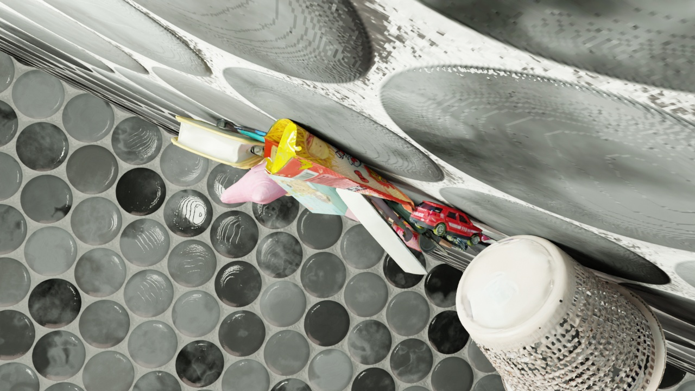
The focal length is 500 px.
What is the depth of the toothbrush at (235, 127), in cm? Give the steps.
Edge pixels: (216, 121), (265, 135)
Physical span parallel to the image plane ~ 9.2 cm
Apparent span = sqrt((265 - 216)**2 + (135 - 121)**2) = 51 px
Depth = focal length * physical span / apparent span = 500 * 9.2 / 51 = 90.2 cm
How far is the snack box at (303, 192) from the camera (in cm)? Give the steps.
Edge pixels: (268, 174), (347, 212)
Physical span parallel to the image plane ~ 15.3 cm
Apparent span = sqrt((347 - 268)**2 + (212 - 174)**2) = 88 px
Depth = focal length * physical span / apparent span = 500 * 15.3 / 88 = 86.9 cm
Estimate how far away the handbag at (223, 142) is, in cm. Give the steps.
Edge pixels: (179, 130), (262, 159)
Physical span parallel to the image plane ~ 17.7 cm
Apparent span = sqrt((262 - 179)**2 + (159 - 130)**2) = 88 px
Depth = focal length * physical span / apparent span = 500 * 17.7 / 88 = 100.6 cm
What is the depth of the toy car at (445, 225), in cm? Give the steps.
Edge pixels: (410, 215), (489, 239)
Physical span parallel to the image plane ~ 11.9 cm
Apparent span = sqrt((489 - 410)**2 + (239 - 215)**2) = 83 px
Depth = focal length * physical span / apparent span = 500 * 11.9 / 83 = 71.7 cm
